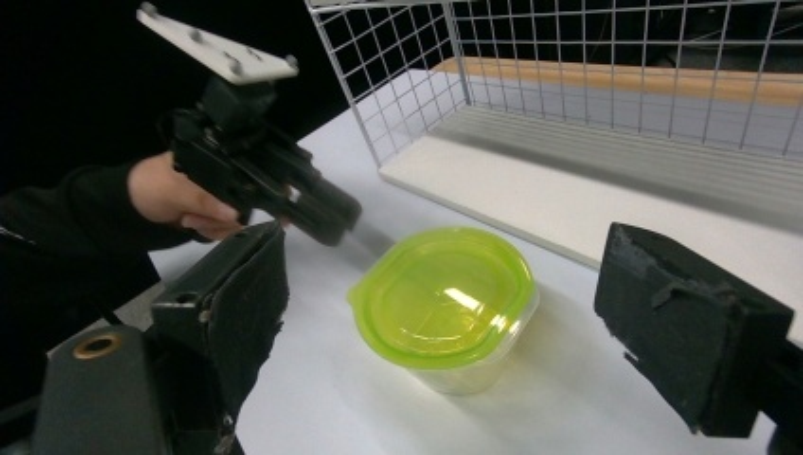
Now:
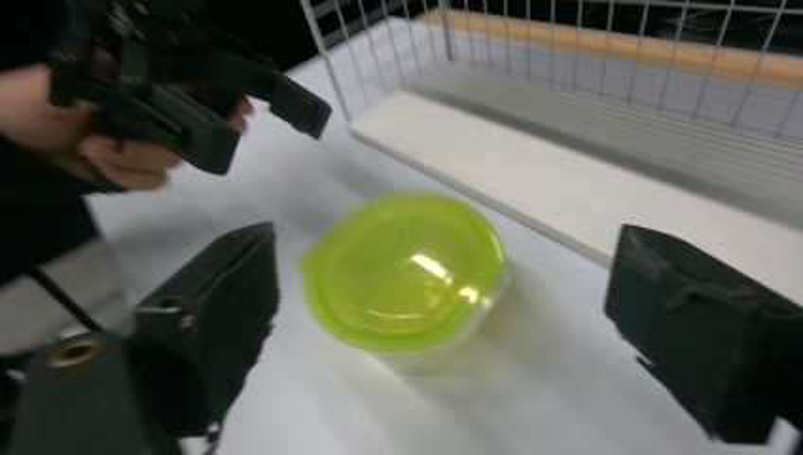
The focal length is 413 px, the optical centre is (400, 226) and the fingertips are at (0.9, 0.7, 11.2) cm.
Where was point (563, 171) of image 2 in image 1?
[584, 200]
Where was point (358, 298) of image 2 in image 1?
[403, 324]
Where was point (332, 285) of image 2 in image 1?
[379, 313]
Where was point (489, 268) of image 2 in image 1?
[520, 293]
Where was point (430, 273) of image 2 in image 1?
[467, 300]
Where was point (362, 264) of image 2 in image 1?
[405, 294]
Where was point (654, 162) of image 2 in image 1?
[668, 185]
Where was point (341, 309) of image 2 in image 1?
[388, 335]
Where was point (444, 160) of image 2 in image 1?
[471, 197]
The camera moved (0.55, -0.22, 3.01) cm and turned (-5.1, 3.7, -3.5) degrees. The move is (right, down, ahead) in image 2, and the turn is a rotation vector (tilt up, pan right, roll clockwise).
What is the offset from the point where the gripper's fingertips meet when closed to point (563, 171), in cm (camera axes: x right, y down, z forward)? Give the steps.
Match in image 1: (584, 200)
Lens distortion: small
With the camera's turn undone = (584, 200) rotated by (5.1, -3.7, 3.5) degrees = (557, 174)
Shift in x = 557 - 563 = -6 px, too small to triangulate
Estimated depth ≈ 30.7 cm
Right of the camera = (x - centre x) * depth / focal length = (563 - 400) * 30.7 / 413 = 12.1 cm
Down from the camera = (y - centre y) * depth / focal length = (171 - 226) * 30.7 / 413 = -4.1 cm
Offset = (right, down, depth) - fingertips = (12.1, -4.1, 30.7) - (0.9, 0.7, 11.2) = (11.2, -4.8, 19.5) cm
Between the fingers? no
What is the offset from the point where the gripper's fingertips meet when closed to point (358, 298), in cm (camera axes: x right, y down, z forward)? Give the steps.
Match in image 1: (403, 324)
Lens distortion: small
With the camera's turn undone = (403, 324) rotated by (5.1, -3.7, 3.5) degrees = (372, 285)
Shift in x = 372 - 358 = 14 px
Pixels from centre = 372 - 400 = -28 px
Depth = (focal length * move right - pixels from centre * move ahead) / shift = (413 * 0.55 - (-28) * 3.01) / 14 = (227.15 - (-84.28)) / 14 = 311.43 / 14 = 22.2 cm
Right of the camera = (x - centre x) * depth / focal length = (358 - 400) * 22.2 / 413 = -2.3 cm
Down from the camera = (y - centre y) * depth / focal length = (298 - 226) * 22.2 / 413 = 3.9 cm
Offset = (right, down, depth) - fingertips = (-2.3, 3.9, 22.2) - (0.9, 0.7, 11.2) = (-3.2, 3.2, 11.0) cm
Between the fingers? no
